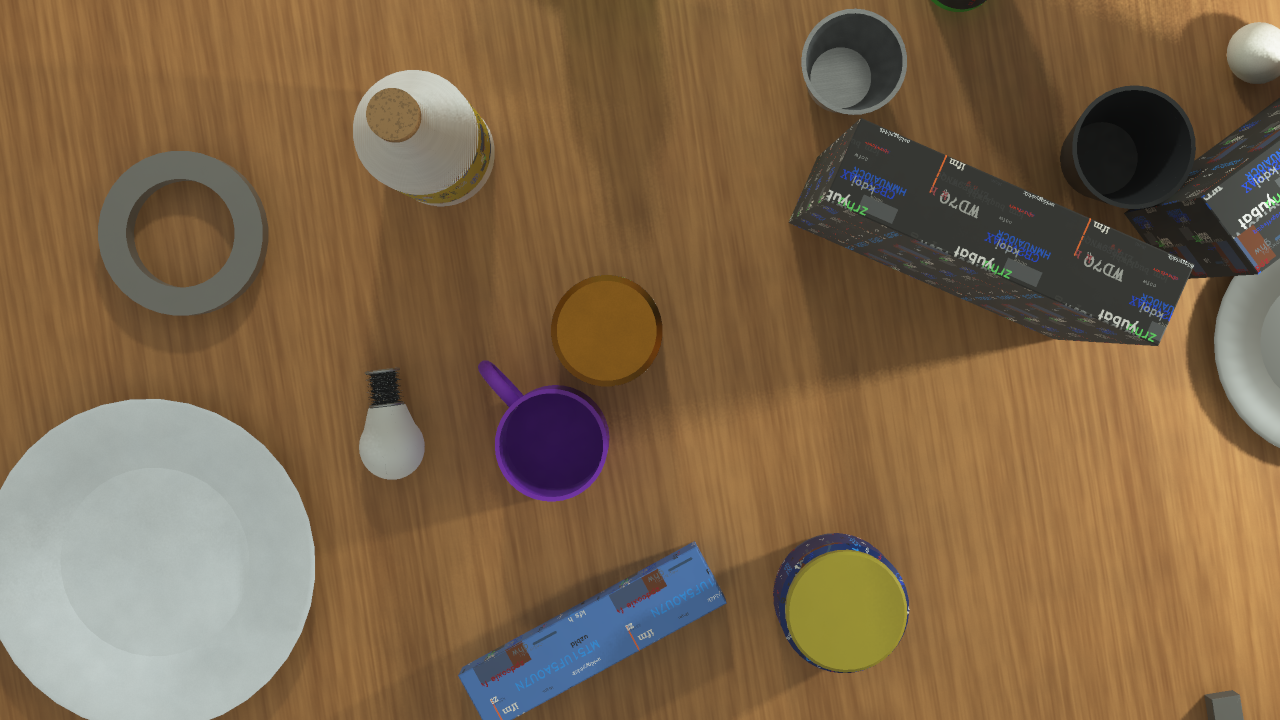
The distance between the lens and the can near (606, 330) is 144 cm.
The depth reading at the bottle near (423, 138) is 130 cm.
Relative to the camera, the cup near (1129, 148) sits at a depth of 154 cm.
